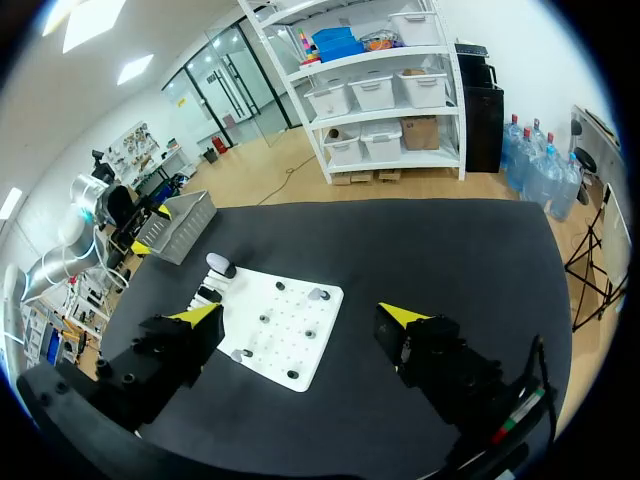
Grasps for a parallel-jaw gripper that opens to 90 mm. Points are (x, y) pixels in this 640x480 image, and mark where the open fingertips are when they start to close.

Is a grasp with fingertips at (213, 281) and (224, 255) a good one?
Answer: Yes

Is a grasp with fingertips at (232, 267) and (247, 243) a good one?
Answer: No

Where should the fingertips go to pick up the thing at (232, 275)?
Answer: [[217, 278], [229, 258]]

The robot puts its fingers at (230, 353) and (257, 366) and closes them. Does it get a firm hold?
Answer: Yes

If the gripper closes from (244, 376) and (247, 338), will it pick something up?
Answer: Yes

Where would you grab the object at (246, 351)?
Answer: [[241, 370], [250, 343]]

